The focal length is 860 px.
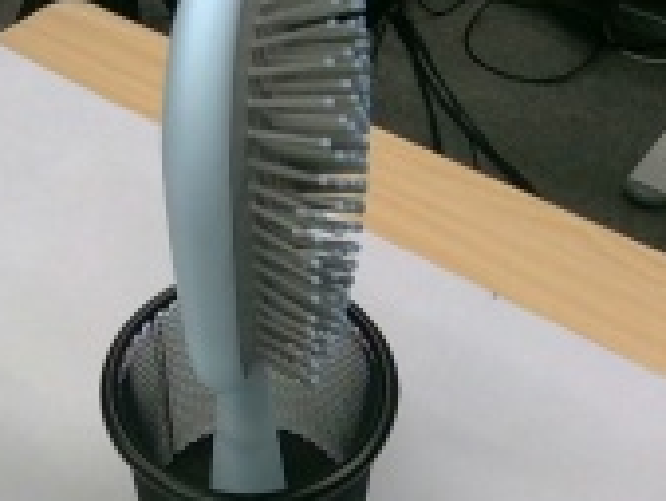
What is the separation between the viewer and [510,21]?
1.825 metres

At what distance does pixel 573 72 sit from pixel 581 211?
1.257 ft

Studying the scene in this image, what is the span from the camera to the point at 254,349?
0.683 ft

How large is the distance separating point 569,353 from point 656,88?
4.661 ft

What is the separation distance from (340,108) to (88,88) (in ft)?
1.351

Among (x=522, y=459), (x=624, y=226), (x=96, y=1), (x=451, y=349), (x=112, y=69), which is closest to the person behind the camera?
(x=522, y=459)

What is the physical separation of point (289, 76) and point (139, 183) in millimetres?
300

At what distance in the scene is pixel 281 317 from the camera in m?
0.201

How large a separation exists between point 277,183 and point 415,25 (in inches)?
66.52

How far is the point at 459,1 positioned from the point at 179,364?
170.6 cm

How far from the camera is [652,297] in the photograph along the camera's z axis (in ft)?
1.483

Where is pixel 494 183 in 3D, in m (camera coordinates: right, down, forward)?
(0.090, -0.038, 0.509)

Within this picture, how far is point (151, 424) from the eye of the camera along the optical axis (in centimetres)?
29.4

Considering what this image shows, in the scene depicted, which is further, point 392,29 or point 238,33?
point 392,29

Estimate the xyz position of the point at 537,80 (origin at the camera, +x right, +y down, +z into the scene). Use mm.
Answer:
(378, -317, 1687)

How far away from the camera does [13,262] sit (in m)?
0.415

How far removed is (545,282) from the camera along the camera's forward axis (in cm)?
45.4

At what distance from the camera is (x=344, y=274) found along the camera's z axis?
20.4 centimetres

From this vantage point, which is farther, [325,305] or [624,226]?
[624,226]

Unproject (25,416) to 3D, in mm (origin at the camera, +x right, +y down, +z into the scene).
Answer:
(-132, 71, 353)

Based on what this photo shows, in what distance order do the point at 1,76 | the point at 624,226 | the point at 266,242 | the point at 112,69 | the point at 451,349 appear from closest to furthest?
the point at 266,242 → the point at 451,349 → the point at 1,76 → the point at 112,69 → the point at 624,226

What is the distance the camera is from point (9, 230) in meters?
0.430

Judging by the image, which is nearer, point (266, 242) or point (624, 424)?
point (266, 242)
